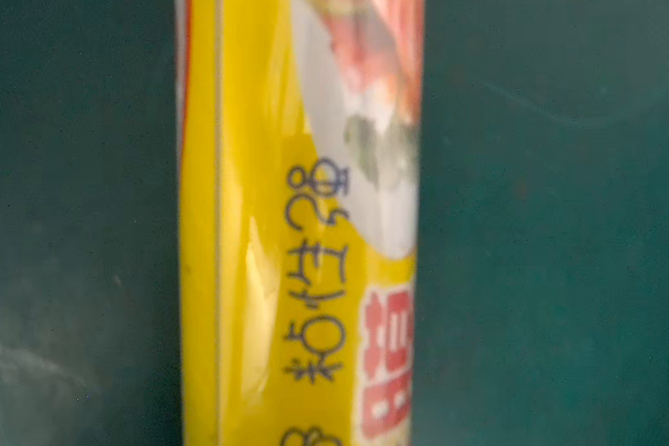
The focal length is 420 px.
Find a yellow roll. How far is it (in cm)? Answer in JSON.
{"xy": [262, 210], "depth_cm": 6.1}
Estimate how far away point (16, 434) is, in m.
0.092
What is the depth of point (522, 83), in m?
0.107
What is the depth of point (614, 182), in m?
0.117
